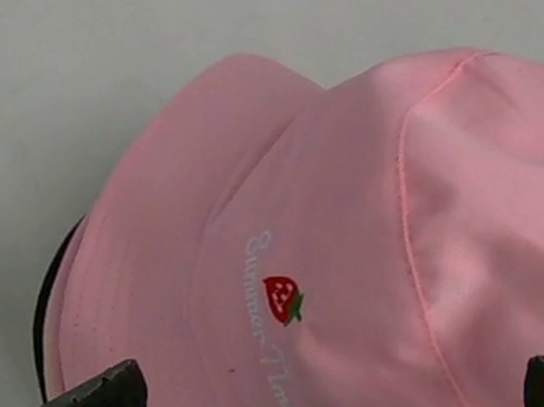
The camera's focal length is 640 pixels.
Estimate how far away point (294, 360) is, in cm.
18.6
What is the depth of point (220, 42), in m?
0.439
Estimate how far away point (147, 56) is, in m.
0.418
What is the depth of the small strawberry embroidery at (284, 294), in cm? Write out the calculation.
Real size ~ 1.4 cm
Edges: (280, 276), (290, 321)
Size in pixels = sqrt((290 - 280)**2 + (321 - 276)**2) = 46 px
Distance = focal length * real size / size in pixels = 640 * 1.4 / 46 = 19.5 cm
